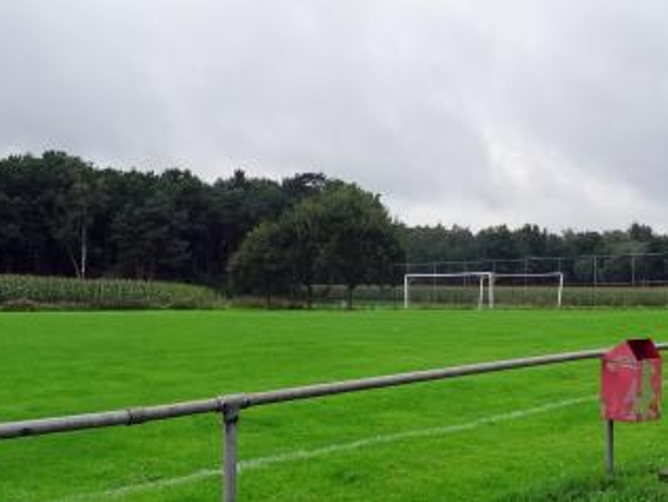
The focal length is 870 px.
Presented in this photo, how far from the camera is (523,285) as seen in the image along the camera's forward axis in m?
70.4

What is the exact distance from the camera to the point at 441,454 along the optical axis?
7542mm

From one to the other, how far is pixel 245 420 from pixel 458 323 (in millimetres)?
22247

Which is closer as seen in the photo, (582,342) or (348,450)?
(348,450)

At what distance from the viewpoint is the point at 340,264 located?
215ft

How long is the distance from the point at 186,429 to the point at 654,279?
6135cm

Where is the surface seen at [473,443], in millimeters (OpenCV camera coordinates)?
(1300, 1807, 7980)

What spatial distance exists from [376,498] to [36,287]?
49.9m

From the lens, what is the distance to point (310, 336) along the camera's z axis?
23398mm

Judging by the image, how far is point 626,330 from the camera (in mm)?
25048

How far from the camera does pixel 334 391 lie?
4.29m

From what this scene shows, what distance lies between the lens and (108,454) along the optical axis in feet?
25.9

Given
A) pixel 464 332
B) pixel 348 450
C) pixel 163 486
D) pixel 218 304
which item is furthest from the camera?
pixel 218 304

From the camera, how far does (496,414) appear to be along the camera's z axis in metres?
9.72

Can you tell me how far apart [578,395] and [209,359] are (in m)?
7.93

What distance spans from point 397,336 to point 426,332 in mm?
2134

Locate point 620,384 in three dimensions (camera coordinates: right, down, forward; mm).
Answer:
(1977, 925, 5800)

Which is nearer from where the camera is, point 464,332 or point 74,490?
point 74,490

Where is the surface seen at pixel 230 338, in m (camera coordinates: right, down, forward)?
(-2.62, 2.28, 22.84)

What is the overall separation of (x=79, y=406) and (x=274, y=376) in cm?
351

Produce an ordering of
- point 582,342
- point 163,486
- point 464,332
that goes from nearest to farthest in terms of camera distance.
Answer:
point 163,486 < point 582,342 < point 464,332

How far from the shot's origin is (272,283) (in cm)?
6784

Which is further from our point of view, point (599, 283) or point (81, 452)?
point (599, 283)
